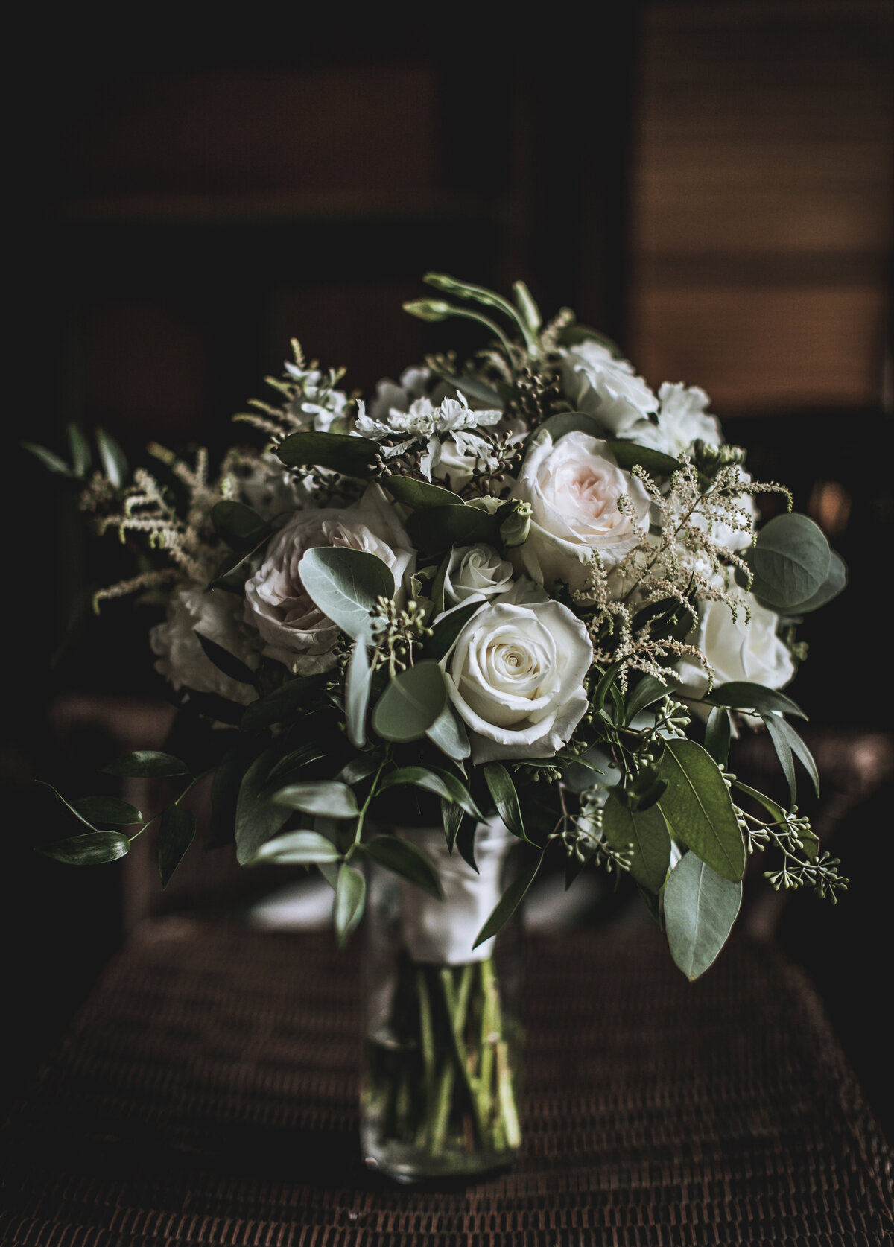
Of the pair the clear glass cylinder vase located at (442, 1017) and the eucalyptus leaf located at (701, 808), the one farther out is the clear glass cylinder vase.
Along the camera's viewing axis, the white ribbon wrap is 22.6 inches out.
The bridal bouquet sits 18.3 inches from the camera.
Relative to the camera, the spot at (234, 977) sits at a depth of 30.3 inches.
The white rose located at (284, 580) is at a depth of 19.4 inches.
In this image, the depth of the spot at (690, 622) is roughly 20.1 inches.
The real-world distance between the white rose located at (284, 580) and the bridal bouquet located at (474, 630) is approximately 3.4 inches.
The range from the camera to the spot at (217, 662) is 20.2 inches.
